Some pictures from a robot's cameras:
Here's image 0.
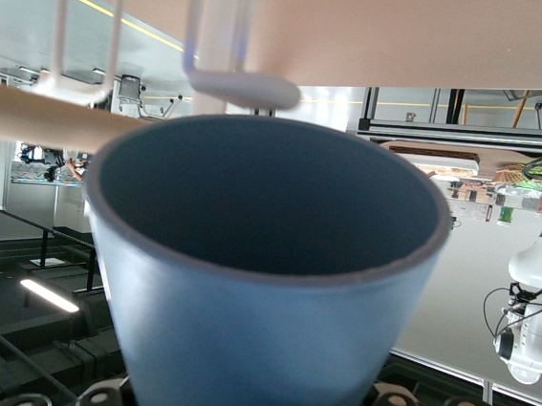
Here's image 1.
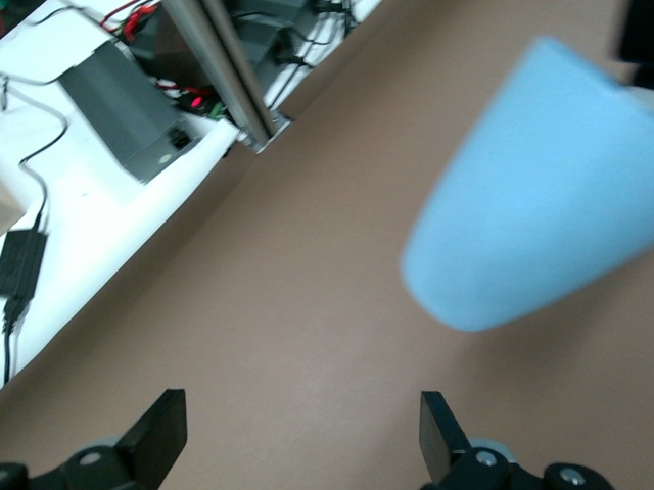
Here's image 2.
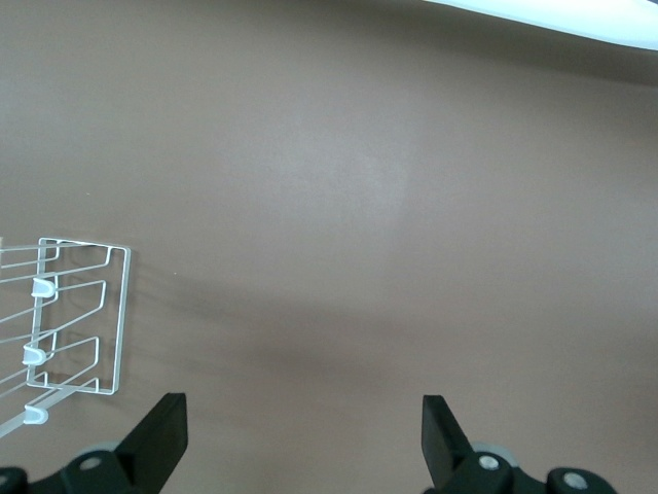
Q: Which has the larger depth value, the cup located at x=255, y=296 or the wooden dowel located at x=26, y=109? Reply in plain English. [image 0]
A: The wooden dowel is the more distant one.
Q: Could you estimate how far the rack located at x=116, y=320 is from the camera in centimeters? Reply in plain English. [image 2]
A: 60.9cm, roughly.
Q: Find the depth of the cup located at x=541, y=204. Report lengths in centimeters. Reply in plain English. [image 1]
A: About 15.2cm.
